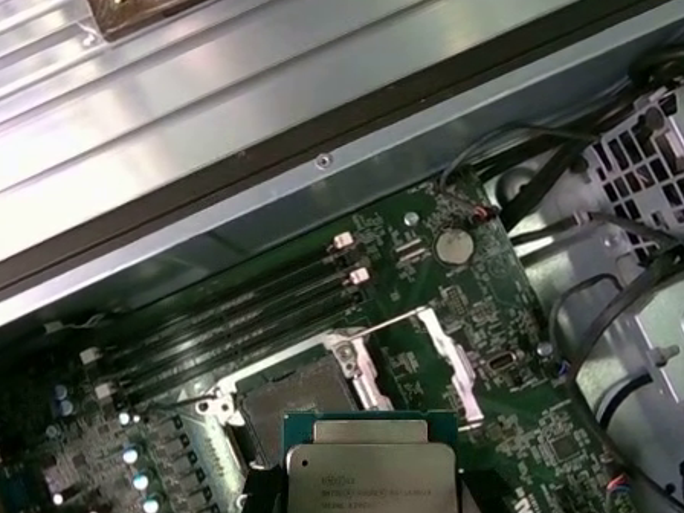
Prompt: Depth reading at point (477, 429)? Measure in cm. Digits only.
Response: 32.5

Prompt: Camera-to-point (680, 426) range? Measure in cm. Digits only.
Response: 33.5

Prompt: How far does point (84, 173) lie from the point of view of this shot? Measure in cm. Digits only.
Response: 35.9

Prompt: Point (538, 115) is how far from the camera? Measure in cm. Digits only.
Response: 31.0

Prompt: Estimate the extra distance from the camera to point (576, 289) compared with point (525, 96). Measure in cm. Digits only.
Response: 9.2

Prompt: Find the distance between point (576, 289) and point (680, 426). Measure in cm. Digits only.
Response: 11.7

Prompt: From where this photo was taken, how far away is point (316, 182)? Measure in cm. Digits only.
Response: 19.1

